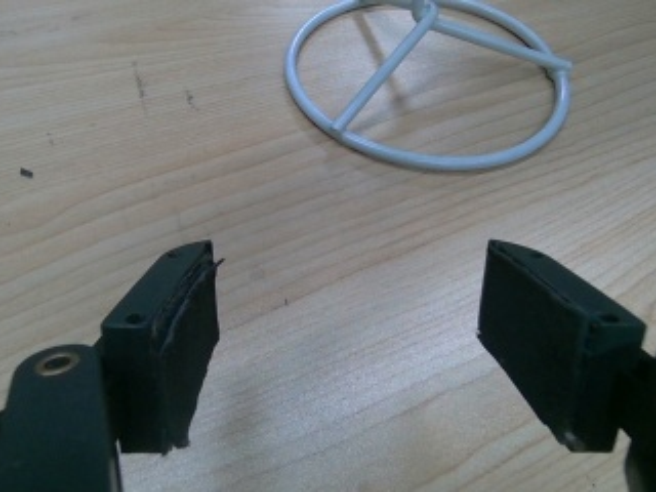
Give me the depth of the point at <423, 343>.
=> 14.7cm
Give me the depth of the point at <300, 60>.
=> 22.6cm
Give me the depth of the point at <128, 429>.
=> 6.9cm
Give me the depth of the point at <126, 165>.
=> 18.2cm
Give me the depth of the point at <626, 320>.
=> 6.9cm
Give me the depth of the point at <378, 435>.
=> 13.0cm
